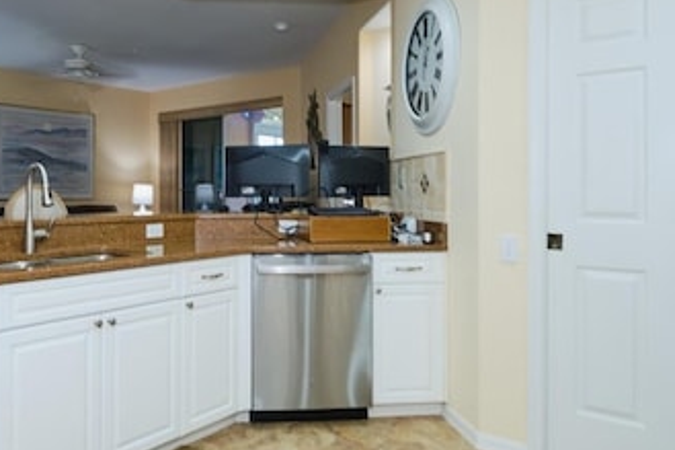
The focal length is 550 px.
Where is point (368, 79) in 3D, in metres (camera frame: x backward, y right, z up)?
(-4.08, 0.20, 1.08)

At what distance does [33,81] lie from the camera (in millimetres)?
6170

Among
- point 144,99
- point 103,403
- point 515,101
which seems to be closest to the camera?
point 103,403

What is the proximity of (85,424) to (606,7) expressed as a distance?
2549mm

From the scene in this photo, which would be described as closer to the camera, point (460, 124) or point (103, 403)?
point (103, 403)

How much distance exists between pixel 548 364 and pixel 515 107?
1.08 m

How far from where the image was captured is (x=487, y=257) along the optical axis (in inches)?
99.4

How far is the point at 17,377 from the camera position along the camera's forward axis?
68.0 inches

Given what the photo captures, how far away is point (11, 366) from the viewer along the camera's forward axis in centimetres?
171

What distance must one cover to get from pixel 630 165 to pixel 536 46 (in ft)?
1.97

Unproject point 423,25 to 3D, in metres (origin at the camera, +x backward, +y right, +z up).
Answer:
(-2.97, 0.44, 1.07)

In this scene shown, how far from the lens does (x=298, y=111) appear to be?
5.86 m

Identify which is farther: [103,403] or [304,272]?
[304,272]

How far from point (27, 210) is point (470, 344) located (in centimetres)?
209

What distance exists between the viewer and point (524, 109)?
2.42 metres

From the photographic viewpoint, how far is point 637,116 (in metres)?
2.26

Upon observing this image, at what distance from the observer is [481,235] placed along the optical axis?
252 centimetres

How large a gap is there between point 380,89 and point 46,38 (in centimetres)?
318

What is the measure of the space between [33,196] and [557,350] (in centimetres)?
247

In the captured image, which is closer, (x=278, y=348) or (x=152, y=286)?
(x=152, y=286)

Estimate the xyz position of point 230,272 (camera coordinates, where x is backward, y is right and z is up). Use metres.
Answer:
(-2.59, -0.52, -0.22)

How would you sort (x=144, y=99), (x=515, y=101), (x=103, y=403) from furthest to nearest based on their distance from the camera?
1. (x=144, y=99)
2. (x=515, y=101)
3. (x=103, y=403)

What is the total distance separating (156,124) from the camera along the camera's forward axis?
7307mm
